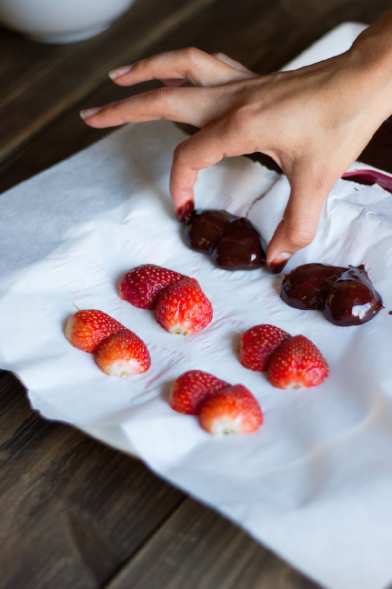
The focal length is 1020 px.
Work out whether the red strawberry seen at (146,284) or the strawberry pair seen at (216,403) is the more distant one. The red strawberry
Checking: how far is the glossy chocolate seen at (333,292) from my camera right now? Approx. 52.9 cm
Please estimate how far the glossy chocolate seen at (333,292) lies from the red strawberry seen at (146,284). Approx. 10.0 cm
